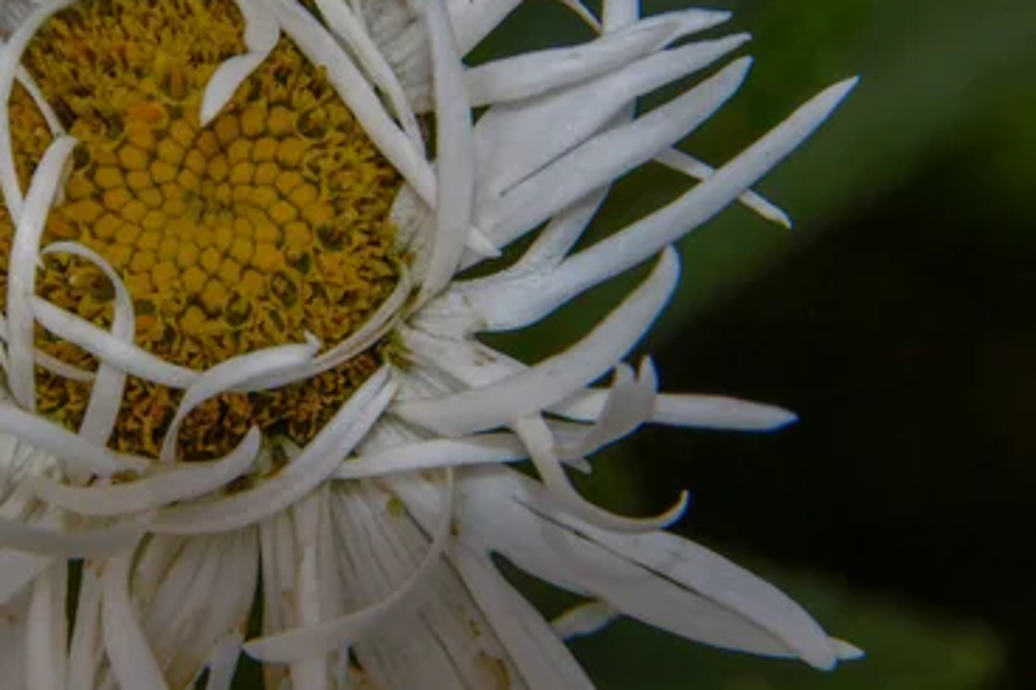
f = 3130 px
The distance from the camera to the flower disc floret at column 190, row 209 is 16.0 cm.
